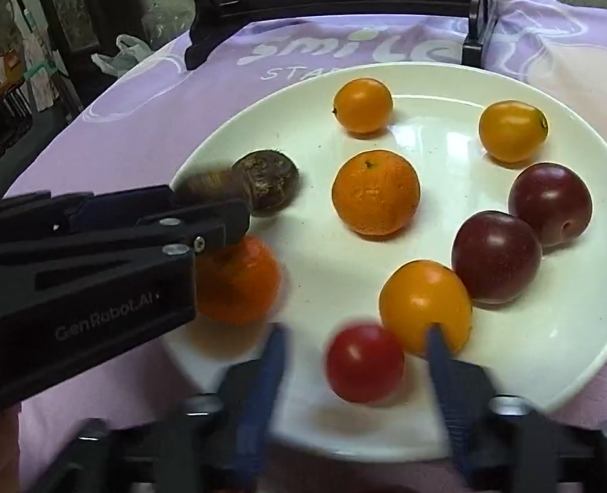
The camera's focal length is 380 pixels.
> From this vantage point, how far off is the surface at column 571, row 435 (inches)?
2.4 inches
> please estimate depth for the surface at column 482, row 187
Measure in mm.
198 millimetres
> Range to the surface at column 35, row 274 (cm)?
7.0 centimetres
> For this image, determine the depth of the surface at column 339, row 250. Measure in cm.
19.9 centimetres
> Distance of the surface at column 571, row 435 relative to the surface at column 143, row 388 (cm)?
19.3 centimetres
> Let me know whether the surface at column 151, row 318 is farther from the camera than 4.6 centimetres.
yes
